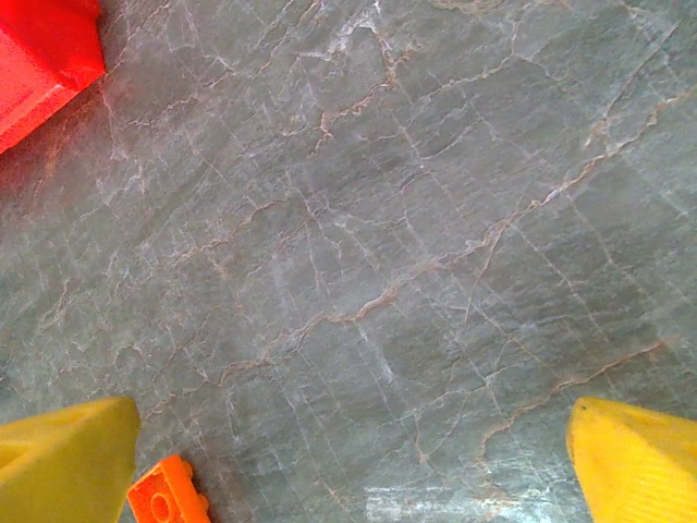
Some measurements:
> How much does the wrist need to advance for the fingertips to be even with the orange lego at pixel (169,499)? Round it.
5 cm.
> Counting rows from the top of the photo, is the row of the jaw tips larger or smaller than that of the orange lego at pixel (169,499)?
Smaller.
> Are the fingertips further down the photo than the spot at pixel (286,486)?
No.
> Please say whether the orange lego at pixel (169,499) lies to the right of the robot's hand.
No.
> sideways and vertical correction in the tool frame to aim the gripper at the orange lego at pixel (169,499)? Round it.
8 cm to the left, then 10 cm down.
